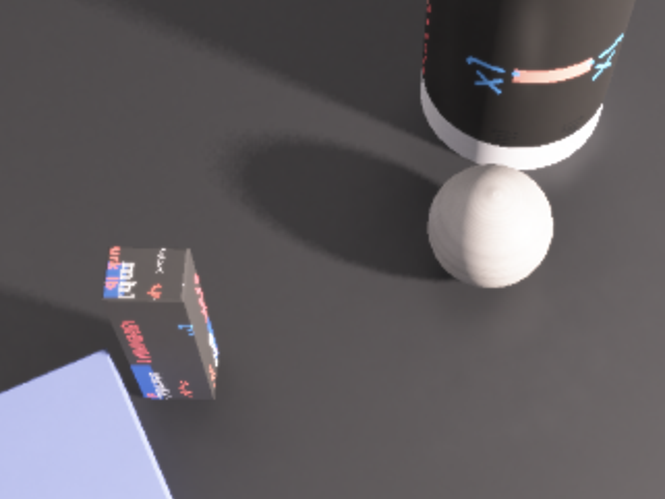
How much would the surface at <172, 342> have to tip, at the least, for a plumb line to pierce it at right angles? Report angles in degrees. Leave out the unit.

90

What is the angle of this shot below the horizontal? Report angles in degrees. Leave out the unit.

62

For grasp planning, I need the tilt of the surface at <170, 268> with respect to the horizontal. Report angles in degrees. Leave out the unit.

0

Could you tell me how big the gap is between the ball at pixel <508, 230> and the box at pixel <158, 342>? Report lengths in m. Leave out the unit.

0.080

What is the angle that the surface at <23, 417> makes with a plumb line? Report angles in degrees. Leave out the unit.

90

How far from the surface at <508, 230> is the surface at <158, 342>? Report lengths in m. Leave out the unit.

0.119

